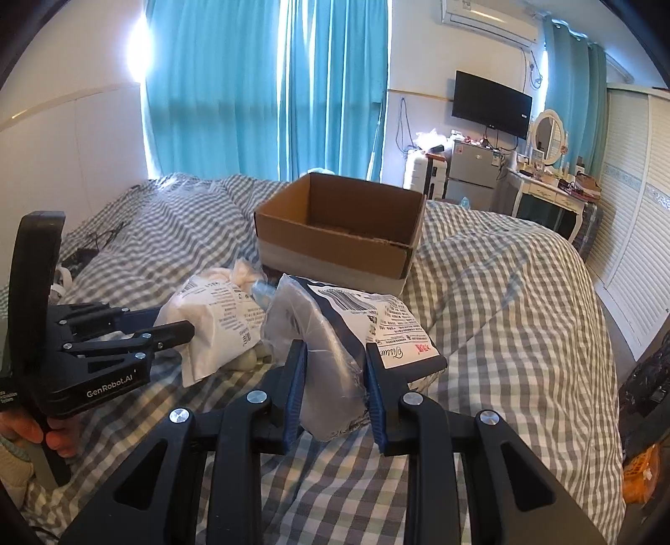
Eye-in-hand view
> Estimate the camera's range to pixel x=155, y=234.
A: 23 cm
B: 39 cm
B
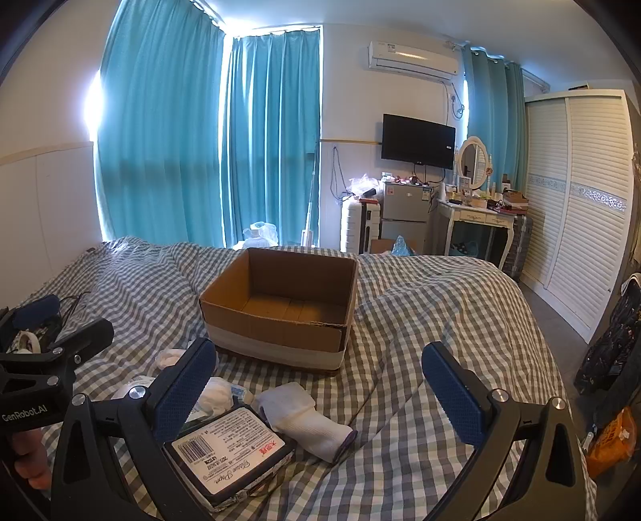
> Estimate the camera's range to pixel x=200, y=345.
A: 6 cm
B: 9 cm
B
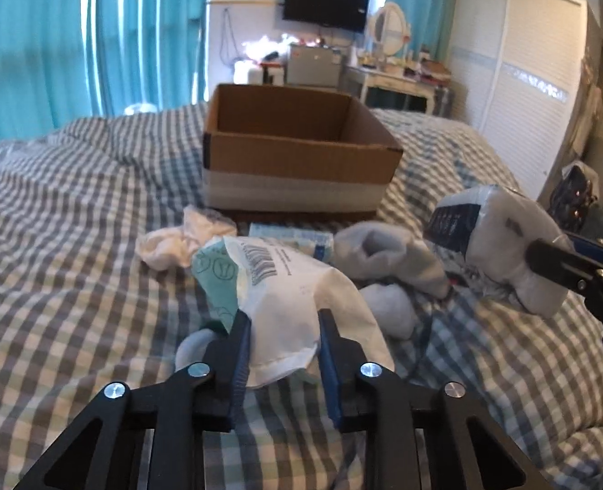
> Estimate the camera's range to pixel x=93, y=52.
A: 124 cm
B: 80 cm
A
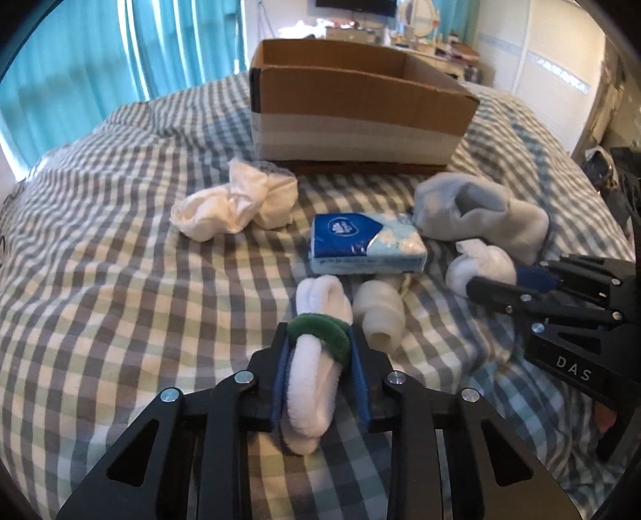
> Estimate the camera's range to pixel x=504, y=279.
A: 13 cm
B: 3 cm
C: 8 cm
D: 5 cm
A
